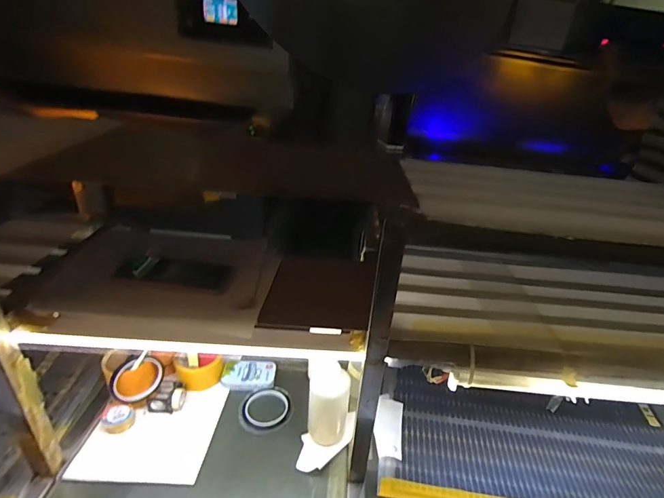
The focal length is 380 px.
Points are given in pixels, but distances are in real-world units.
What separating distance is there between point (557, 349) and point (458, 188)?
278 millimetres

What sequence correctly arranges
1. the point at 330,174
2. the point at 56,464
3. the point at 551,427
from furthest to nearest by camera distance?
the point at 330,174, the point at 551,427, the point at 56,464

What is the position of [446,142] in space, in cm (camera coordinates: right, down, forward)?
(76.4, -70.0, 245.9)

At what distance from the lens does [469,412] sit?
0.812m

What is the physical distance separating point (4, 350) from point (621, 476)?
106.0cm

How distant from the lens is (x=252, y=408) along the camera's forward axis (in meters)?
0.801

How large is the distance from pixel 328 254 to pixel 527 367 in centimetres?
42.0

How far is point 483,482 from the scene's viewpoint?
67.7 cm

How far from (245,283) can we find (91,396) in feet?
1.520

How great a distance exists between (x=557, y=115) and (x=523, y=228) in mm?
2357

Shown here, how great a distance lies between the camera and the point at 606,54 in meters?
1.928

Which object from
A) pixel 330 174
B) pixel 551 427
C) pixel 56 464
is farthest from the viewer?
pixel 330 174

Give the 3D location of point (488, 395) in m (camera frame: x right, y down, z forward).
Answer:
(0.366, 0.340, 0.856)

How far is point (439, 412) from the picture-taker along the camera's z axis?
81.4cm

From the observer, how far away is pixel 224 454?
0.717 meters

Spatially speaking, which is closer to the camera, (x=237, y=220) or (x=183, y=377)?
(x=183, y=377)

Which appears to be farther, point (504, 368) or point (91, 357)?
point (91, 357)

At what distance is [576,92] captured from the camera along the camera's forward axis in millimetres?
2118

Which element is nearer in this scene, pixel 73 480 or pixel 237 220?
pixel 73 480

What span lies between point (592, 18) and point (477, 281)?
7.237 feet

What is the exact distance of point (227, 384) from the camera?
839 mm

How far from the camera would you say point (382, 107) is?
80.76 inches

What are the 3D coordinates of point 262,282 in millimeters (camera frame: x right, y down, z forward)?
(-110, 55, 637)
